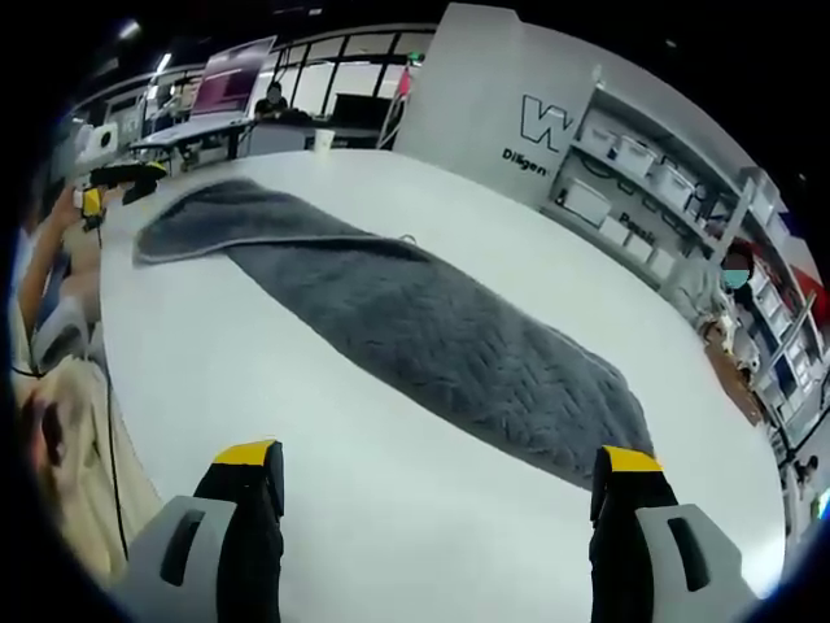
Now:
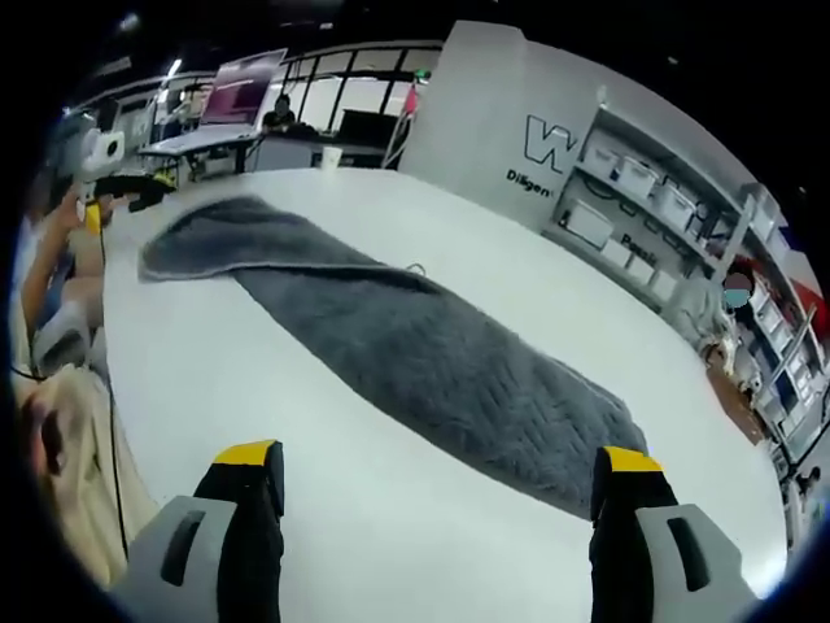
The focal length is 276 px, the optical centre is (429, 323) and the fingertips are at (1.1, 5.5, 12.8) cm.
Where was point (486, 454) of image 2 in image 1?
[474, 414]
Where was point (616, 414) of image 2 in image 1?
[612, 382]
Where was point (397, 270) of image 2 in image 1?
[388, 240]
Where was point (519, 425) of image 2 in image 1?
[508, 386]
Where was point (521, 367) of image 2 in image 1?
[511, 330]
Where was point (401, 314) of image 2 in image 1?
[390, 280]
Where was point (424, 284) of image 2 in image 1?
[414, 252]
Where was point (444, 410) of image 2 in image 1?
[430, 370]
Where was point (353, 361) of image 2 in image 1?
[341, 326]
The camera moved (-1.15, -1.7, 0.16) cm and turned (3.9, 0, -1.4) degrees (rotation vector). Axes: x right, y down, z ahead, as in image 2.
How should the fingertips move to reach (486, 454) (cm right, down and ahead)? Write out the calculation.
Same point in image 1: (474, 414)
Lens distortion: too large to triangulate
Estimated depth ≈ 18.6 cm
Right of the camera ≈ 4.3 cm
Down from the camera ≈ 9.8 cm
Offset = (right, down, depth) − fingertips = (4.3, 9.8, 18.6) − (1.1, 5.5, 12.8) = (3.2, 4.3, 5.8) cm
Between the fingers? no
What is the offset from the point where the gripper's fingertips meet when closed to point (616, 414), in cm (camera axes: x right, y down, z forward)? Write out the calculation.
Same point in image 1: (612, 382)
Lens distortion: too large to triangulate
Estimated depth ≈ 25.8 cm
Right of the camera ≈ 22.2 cm
Down from the camera ≈ 10.8 cm
Offset = (right, down, depth) − fingertips = (22.2, 10.8, 25.8) − (1.1, 5.5, 12.8) = (21.1, 5.3, 13.0) cm
Between the fingers? no
